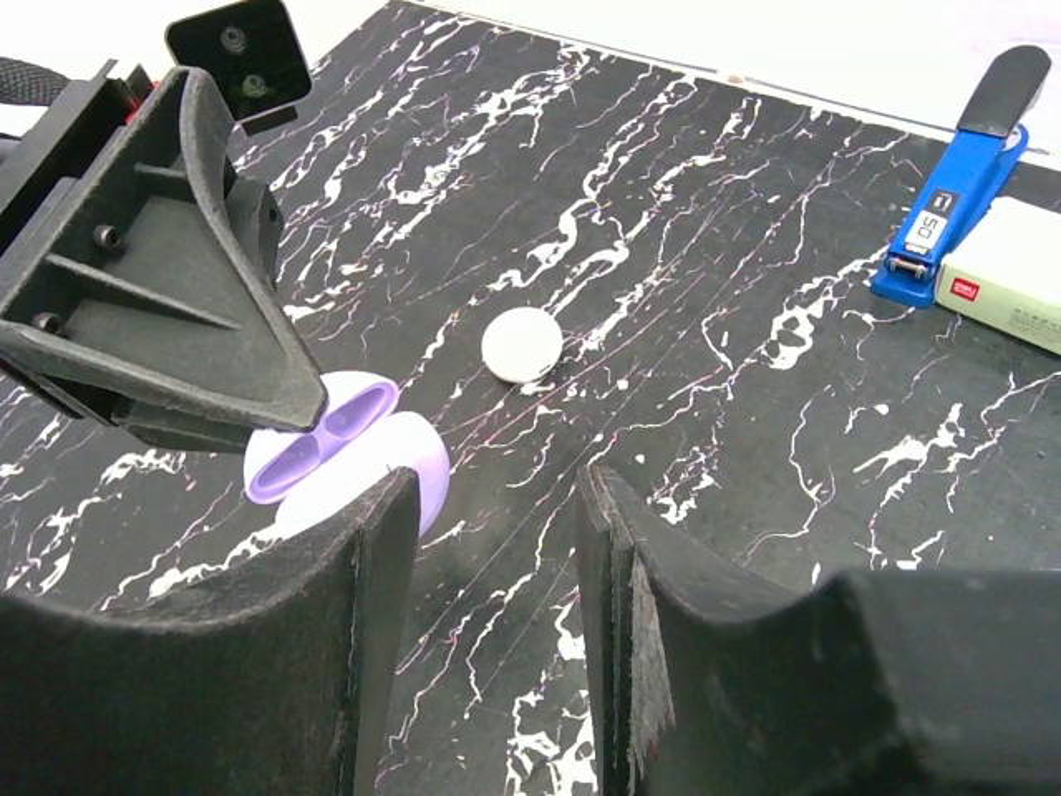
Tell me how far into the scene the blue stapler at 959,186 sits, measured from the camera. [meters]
The camera is 0.34 m from the blue stapler at 959,186.
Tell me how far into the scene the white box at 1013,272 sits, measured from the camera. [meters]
The camera is 0.32 m from the white box at 1013,272.
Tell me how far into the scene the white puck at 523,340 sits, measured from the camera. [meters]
The camera is 0.40 m from the white puck at 523,340.
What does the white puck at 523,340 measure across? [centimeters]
I'd put it at 5 cm.
